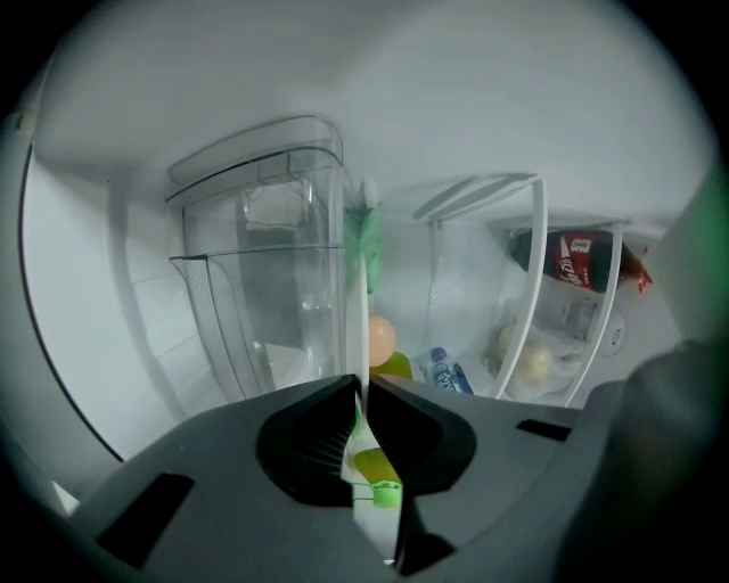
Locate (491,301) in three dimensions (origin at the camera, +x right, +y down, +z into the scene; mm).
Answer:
(340, 33, 397)

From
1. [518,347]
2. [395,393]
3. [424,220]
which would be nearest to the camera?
[395,393]

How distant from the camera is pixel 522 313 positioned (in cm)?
12.3

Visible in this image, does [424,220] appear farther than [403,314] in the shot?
No

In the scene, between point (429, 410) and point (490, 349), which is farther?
point (490, 349)

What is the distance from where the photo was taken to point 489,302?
0.398m

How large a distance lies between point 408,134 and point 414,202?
16.0 cm

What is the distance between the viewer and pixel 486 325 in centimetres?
41.4

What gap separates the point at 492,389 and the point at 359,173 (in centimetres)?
26.9

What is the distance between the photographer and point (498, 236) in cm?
35.4

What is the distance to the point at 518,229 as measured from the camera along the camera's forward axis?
310mm

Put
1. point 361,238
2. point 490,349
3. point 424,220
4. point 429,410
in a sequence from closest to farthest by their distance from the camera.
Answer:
1. point 429,410
2. point 361,238
3. point 424,220
4. point 490,349

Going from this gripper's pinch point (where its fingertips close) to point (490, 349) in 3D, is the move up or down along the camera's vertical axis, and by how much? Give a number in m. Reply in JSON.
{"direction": "down", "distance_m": 0.120}

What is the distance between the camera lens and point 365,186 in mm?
173

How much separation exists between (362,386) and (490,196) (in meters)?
0.222

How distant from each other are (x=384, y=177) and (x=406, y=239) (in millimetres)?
235

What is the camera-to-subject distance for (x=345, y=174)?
14.1 cm

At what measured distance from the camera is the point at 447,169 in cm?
12.2

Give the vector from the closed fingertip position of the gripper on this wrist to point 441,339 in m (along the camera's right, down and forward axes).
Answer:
(0.202, 0.085, 0.322)

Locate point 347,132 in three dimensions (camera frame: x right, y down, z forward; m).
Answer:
(-0.009, -0.093, 0.081)

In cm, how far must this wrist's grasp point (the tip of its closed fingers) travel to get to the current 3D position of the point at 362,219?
22.7

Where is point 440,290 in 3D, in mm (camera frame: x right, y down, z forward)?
(186, 5, 398)

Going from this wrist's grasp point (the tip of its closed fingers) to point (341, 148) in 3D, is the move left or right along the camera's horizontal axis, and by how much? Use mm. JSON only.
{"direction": "left", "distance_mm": 23}

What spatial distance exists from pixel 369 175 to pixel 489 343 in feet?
1.723

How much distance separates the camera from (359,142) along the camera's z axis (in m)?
0.093

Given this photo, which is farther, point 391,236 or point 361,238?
point 391,236

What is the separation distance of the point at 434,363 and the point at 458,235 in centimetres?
31.7
